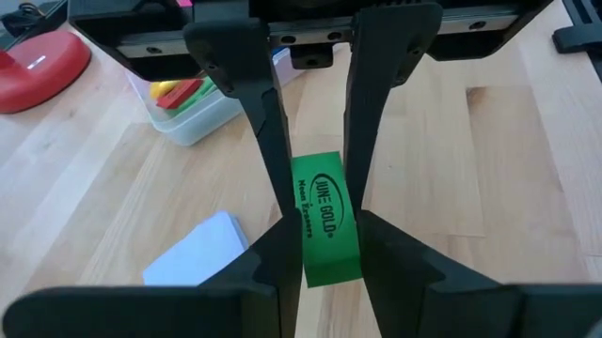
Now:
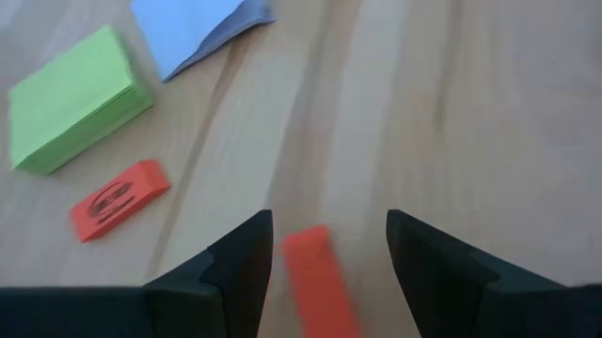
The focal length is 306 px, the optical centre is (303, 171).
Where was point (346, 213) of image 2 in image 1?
out of view
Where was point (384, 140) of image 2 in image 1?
out of view
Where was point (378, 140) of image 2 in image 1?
out of view
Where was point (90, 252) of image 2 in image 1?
out of view
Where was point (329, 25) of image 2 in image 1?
[336, 320]
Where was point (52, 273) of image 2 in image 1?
out of view
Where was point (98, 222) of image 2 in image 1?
out of view
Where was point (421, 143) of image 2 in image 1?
out of view
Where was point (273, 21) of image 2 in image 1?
hidden
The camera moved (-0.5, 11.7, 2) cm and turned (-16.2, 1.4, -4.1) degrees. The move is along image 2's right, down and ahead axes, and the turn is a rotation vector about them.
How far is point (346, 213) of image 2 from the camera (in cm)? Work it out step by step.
Same point in image 1: out of view, so can't triangulate
Estimated depth ≈ 13.4 cm
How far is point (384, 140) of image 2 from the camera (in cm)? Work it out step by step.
Same point in image 1: out of view, so can't triangulate
Estimated depth ≈ 14.3 cm
